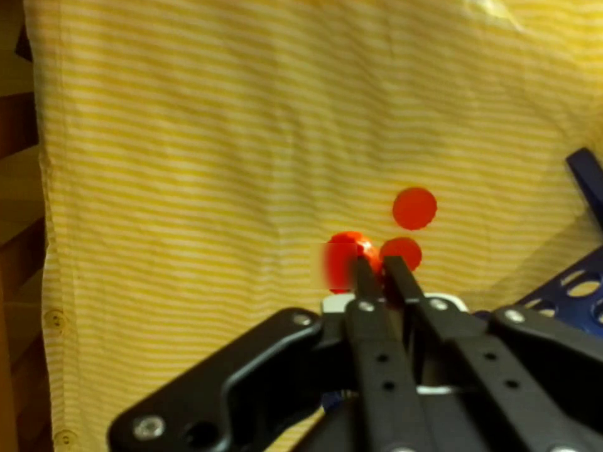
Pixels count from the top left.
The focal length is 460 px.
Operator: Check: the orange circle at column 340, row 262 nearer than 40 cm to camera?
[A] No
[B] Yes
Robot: [B]
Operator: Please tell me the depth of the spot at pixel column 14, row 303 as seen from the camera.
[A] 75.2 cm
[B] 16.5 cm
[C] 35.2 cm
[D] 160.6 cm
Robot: [C]
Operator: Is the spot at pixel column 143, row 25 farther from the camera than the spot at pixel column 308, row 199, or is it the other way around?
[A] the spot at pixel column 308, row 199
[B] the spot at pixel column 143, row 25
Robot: [A]
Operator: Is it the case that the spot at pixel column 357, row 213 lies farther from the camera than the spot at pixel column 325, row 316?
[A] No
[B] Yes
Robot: [B]
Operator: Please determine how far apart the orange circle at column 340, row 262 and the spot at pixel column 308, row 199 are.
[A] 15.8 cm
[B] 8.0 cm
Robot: [A]
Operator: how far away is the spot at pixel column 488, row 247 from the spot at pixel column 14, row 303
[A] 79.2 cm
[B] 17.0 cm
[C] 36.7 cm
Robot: [C]
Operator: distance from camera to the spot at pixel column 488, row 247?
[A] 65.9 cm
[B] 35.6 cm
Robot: [B]
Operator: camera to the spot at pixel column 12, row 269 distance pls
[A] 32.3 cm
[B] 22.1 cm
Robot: [A]
